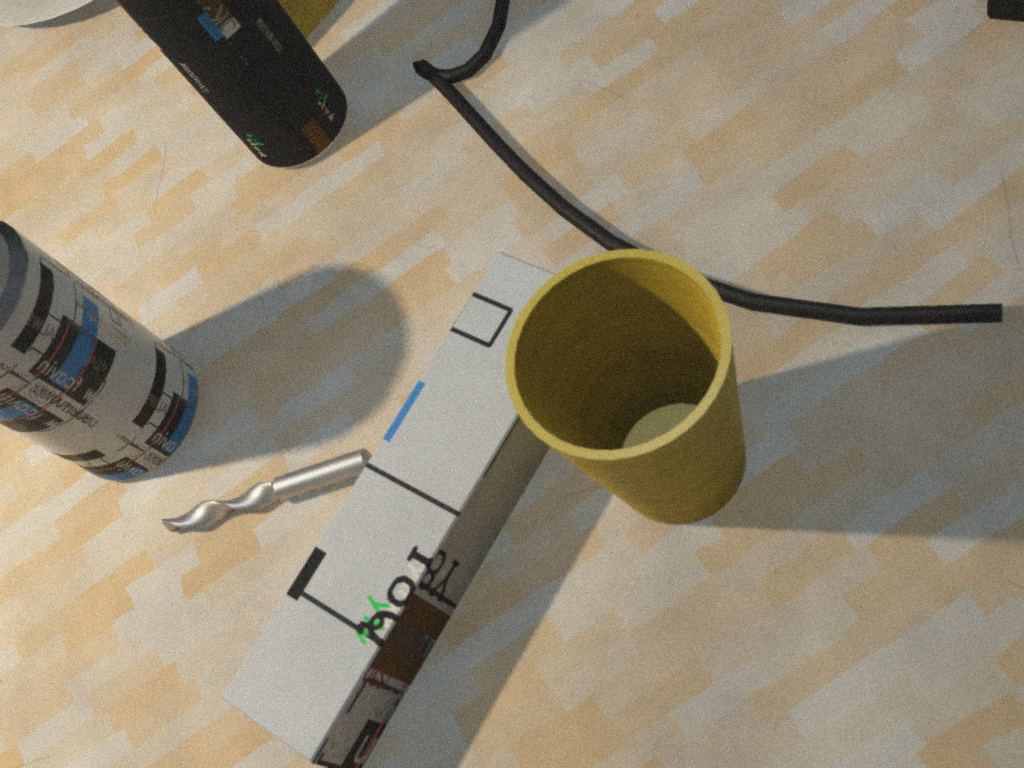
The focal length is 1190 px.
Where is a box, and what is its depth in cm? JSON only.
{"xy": [400, 543], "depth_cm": 42.8}
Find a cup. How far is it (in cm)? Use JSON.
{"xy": [634, 381], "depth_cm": 43.5}
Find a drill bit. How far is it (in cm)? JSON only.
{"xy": [275, 490], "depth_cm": 48.8}
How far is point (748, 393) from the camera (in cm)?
44.8
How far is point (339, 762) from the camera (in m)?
0.422
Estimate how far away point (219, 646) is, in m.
0.478
